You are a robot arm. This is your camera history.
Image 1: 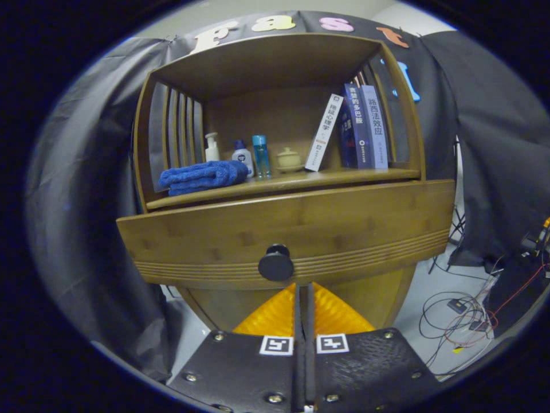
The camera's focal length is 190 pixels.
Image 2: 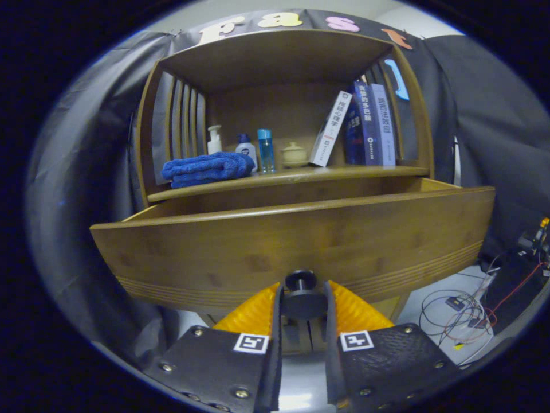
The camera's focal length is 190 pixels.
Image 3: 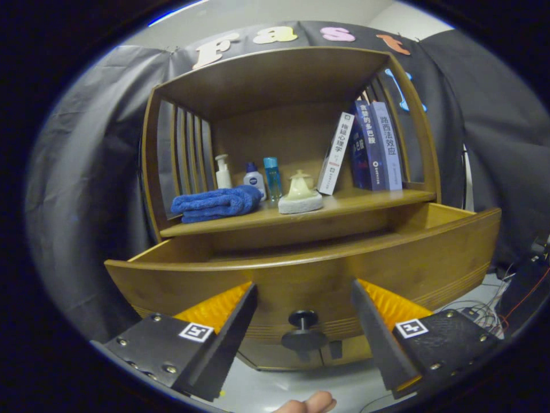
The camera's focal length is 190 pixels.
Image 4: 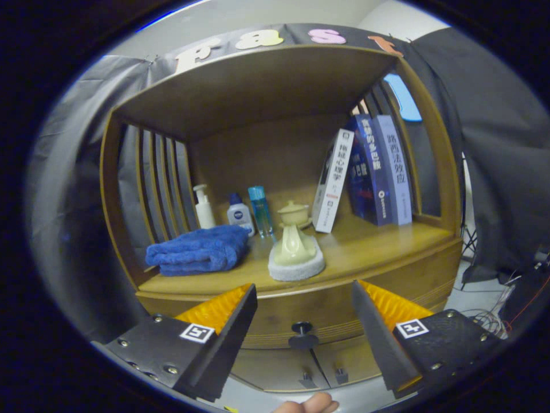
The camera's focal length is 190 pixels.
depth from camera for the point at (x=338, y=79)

30.3 cm.

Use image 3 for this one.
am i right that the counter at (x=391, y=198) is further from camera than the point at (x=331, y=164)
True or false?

False.

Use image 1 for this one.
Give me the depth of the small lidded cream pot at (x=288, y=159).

51.1 cm.

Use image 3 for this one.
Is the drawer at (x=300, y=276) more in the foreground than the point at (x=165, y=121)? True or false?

True.

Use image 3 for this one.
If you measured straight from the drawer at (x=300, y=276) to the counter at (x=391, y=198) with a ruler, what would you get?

24.1 cm.

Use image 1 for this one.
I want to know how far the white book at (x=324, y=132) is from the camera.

42.3 cm.

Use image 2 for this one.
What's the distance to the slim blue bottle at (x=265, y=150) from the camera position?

52.4 cm.

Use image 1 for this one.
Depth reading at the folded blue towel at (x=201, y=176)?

35.0 cm.

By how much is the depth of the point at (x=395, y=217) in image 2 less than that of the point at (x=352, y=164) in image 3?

38.0 cm.

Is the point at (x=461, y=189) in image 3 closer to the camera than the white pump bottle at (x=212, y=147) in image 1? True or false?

False.

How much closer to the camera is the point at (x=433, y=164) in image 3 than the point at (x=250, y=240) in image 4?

21.6 cm.

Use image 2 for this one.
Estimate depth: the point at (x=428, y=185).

24.6 cm.

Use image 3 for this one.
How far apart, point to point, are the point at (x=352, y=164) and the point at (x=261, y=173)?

30.1 cm.

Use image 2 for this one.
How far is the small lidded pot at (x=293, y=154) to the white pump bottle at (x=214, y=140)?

25.4 cm.

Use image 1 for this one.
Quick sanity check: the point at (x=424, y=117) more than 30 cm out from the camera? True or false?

True.

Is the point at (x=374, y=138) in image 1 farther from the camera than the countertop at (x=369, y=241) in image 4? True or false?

True.

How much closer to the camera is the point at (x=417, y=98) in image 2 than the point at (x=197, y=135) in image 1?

33.2 cm.

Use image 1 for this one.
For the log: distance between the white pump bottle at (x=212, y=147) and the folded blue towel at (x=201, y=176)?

25.7 cm.

